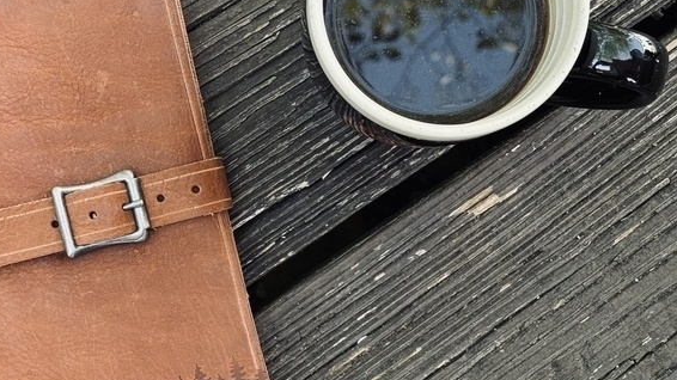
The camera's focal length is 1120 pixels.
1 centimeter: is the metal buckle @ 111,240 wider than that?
yes
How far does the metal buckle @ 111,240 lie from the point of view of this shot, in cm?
42.3 centimeters
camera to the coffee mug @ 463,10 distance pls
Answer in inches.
16.4 inches
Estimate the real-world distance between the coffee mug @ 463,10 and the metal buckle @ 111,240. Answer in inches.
6.1 inches
